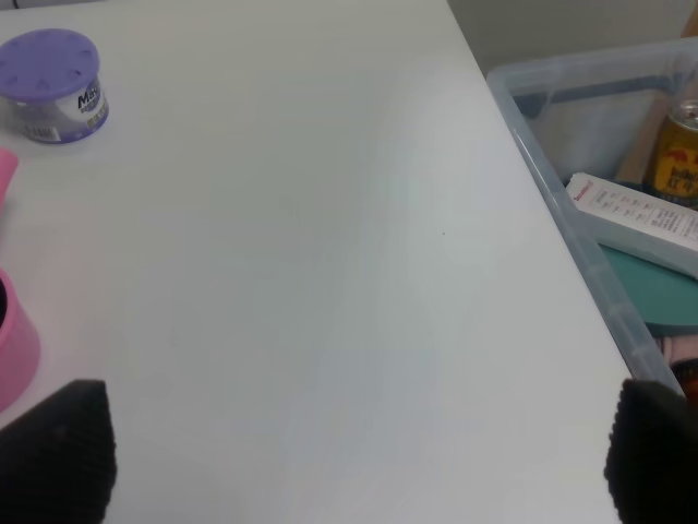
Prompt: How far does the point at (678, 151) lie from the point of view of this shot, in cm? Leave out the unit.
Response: 63.6

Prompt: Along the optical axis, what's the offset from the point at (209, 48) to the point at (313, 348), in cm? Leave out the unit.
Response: -17.3

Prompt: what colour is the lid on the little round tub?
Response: purple

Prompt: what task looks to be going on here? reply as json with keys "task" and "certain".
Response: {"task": "possibly moving items between the table and the bin", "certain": false}

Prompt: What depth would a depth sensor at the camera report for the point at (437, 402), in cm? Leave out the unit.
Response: 38.5

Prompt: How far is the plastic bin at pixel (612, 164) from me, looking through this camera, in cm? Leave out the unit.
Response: 70.4

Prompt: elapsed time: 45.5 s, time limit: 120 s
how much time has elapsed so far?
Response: 45.5 s

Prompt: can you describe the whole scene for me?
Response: a mostly empty white table sits under the gripper, with a small purple-lidded tub and a pink object along the left side. on the right there's a clear plastic bin holding a can, a white box and some other items. two dark gripper fingers show at the bottom corners.

